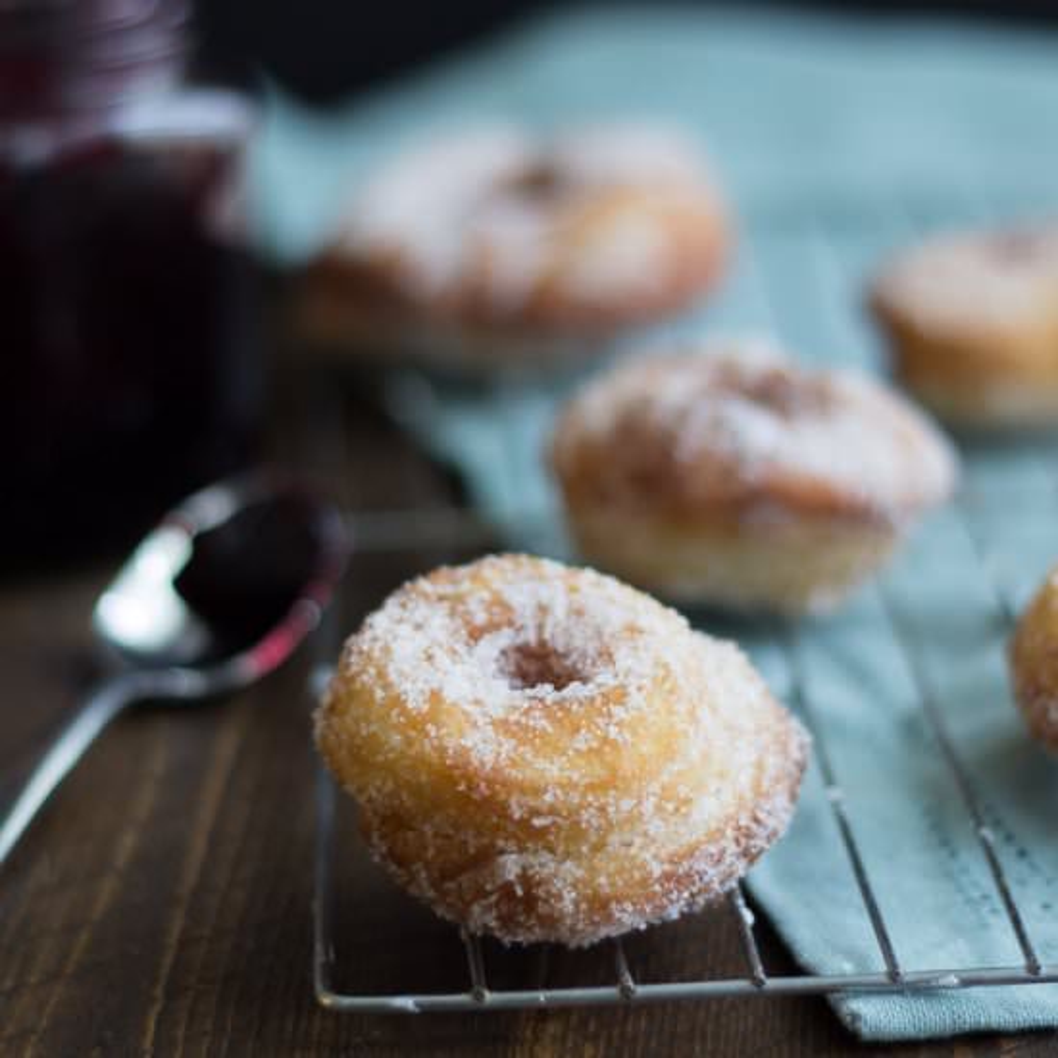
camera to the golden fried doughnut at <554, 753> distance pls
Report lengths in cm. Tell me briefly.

38.5 cm or so.

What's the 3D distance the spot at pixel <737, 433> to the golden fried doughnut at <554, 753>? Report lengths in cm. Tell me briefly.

I get 11.7 cm.

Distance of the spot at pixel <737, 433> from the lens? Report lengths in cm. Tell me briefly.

Estimated at 48.5 cm.

